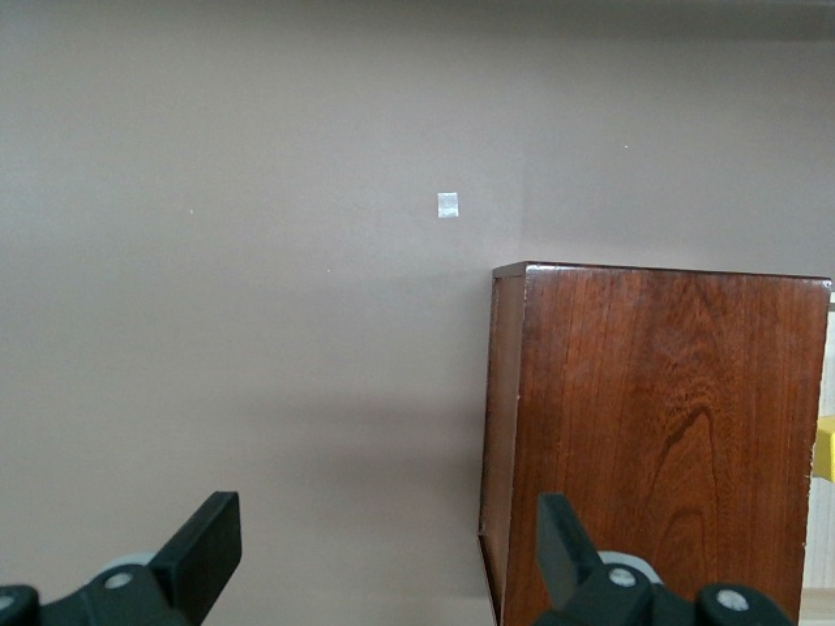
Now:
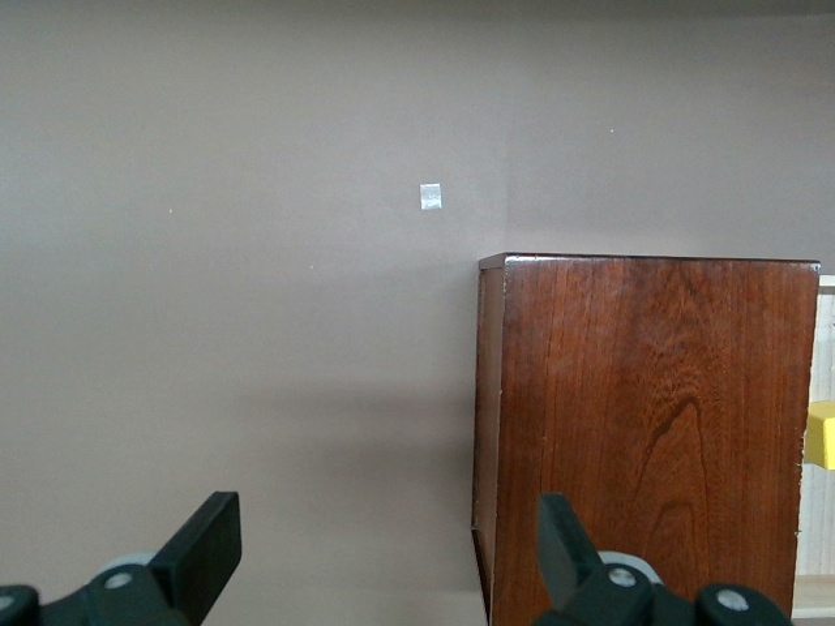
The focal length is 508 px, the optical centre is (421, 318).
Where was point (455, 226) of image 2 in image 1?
[471, 234]
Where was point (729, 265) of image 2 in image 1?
[743, 279]
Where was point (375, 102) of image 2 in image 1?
[396, 111]
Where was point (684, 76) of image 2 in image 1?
[697, 96]
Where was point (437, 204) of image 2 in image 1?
[454, 212]
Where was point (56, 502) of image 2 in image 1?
[66, 497]
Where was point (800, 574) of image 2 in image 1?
[806, 586]
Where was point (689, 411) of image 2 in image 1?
[701, 421]
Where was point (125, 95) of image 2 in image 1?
[152, 98]
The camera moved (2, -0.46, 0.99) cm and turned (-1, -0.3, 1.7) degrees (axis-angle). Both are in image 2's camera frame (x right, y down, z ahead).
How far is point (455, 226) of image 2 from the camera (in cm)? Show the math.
Match in image 1: (471, 234)
Lens distortion: small
Without the rotation = (471, 234) rotated by (1, 0.3, -1.7) degrees = (471, 223)
Disparity in x = 471 - 455 = 16 px
Pixels from centre = 471 - 421 = 50 px
Depth = (focal length · move right - pixels from centre · move ahead) / disparity = (508 · 2 - 50 · 0.99) / 16 = (1016 - 49.5) / 16 = 966.5 / 16 = 60.4 cm
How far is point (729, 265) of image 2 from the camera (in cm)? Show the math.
Match in image 1: (743, 279)
Lens distortion: small
Without the rotation = (743, 279) rotated by (1, 0.3, -1.7) degrees = (746, 260)
Disparity in x = 746 - 729 = 17 px
Pixels from centre = 746 - 421 = 325 px
Depth = (focal length · move right - pixels from centre · move ahead) / disparity = (508 · 2 - 325 · 0.99) / 17 = (1016 - 321.75) / 17 = 694.25 / 17 = 40.8 cm
